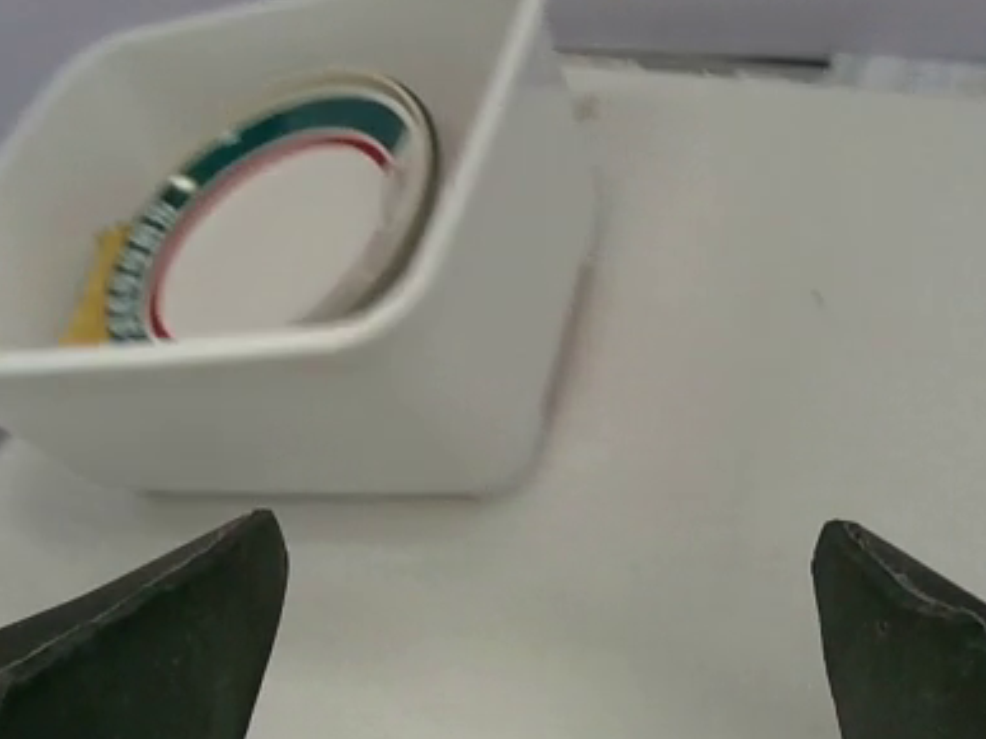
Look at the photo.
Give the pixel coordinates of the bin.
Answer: (308, 394)
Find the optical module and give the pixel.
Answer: There isn't an optical module in this view.
